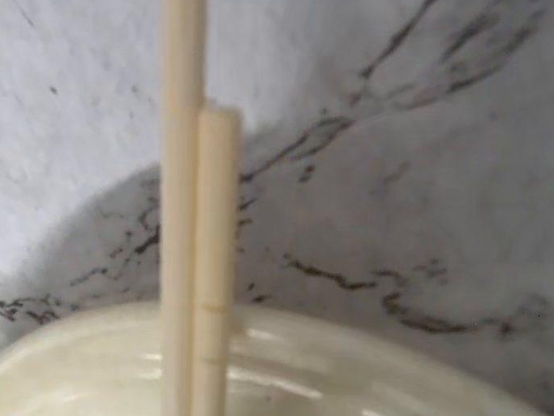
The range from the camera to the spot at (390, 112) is 7.4 cm.
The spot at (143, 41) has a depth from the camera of 8.3 cm.
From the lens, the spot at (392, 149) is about 7.5 cm away.
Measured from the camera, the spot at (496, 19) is 6.9 cm away.
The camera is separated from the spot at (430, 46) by 7.1 cm.
